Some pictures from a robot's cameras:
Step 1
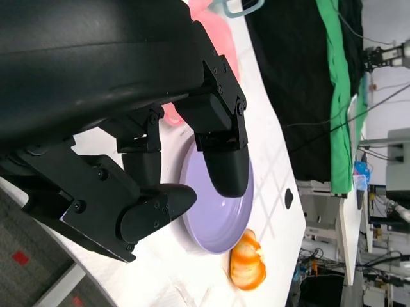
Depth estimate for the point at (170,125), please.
34.2 centimeters
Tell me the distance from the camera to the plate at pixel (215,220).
42.2 centimeters
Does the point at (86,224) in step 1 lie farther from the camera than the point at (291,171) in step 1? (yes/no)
no
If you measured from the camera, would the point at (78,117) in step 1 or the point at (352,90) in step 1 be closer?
the point at (78,117) in step 1
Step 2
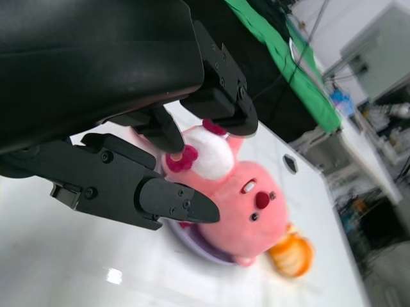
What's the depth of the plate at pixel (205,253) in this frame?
30.1 centimeters
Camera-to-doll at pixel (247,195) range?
29.5 centimeters
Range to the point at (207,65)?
11.9 centimeters
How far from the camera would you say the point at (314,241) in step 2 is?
56.2 centimeters
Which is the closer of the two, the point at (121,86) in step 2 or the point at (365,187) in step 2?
the point at (121,86) in step 2
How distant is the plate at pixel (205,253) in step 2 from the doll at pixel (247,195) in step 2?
8.5 centimeters
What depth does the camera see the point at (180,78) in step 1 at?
8.5 centimeters
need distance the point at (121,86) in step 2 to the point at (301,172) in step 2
71.4 centimeters
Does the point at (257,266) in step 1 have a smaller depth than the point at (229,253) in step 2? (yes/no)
no
